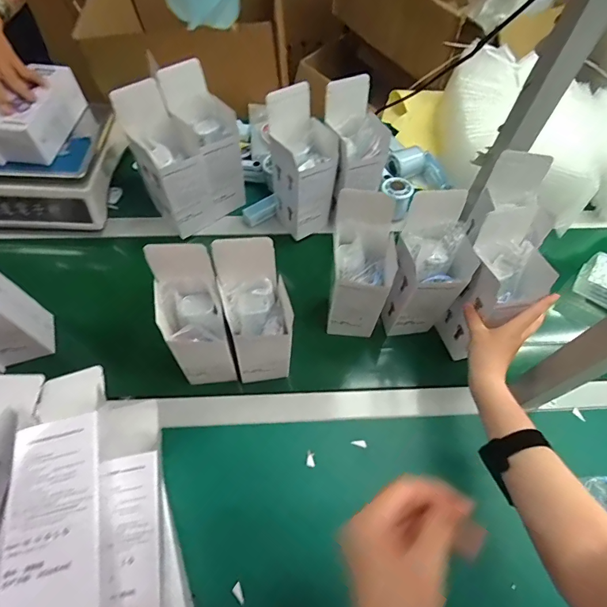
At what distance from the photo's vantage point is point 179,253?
447mm

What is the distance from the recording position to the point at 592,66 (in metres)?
0.768

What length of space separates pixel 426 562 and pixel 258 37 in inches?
33.97

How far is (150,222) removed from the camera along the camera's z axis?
2.474 feet

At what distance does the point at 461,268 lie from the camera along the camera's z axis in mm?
534

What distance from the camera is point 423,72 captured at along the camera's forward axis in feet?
4.142

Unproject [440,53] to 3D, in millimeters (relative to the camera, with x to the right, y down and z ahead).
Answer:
(394, -717, 1153)

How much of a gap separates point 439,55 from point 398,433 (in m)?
1.107

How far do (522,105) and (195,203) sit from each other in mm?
540

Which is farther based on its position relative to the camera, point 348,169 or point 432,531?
point 348,169

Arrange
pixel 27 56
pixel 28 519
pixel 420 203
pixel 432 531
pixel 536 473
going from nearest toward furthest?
pixel 432 531 → pixel 28 519 → pixel 536 473 → pixel 420 203 → pixel 27 56

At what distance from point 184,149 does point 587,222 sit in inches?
29.72

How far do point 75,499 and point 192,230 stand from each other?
1.607 ft

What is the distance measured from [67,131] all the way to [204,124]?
0.250 metres

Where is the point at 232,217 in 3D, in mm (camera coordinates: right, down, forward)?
(-131, -157, 739)

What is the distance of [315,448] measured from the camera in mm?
565

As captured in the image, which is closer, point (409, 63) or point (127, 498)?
point (127, 498)

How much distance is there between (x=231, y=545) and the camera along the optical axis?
1.676 ft

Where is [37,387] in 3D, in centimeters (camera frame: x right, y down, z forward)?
(-30.3, 9.6, 45.7)

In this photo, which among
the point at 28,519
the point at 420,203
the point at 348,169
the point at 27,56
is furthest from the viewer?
the point at 27,56

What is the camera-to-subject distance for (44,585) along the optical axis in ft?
1.006

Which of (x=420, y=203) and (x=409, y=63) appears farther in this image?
(x=409, y=63)

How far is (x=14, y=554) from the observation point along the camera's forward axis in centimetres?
31.5
